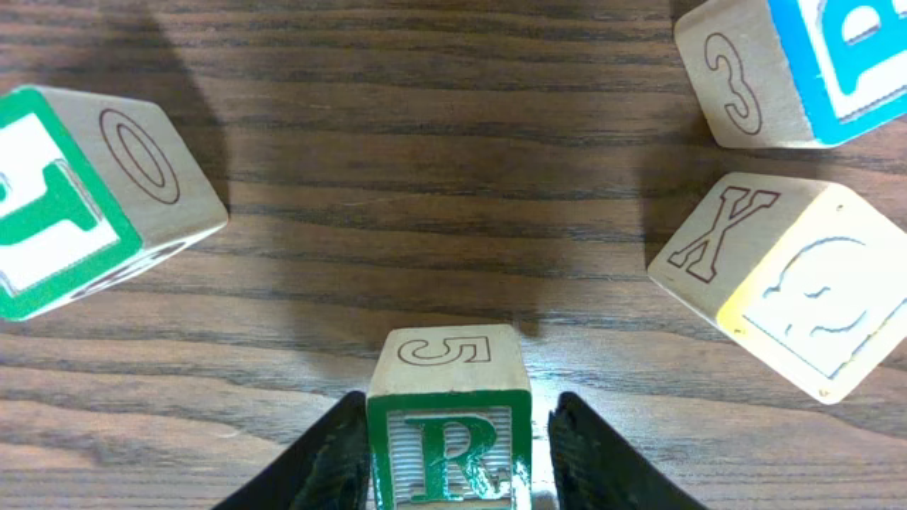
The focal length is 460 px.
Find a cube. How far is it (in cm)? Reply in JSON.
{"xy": [782, 259], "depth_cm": 7.6}
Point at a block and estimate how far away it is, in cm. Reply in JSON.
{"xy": [448, 404], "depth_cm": 8.2}
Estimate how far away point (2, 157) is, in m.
0.07
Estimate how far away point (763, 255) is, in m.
0.08
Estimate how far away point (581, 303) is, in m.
0.11
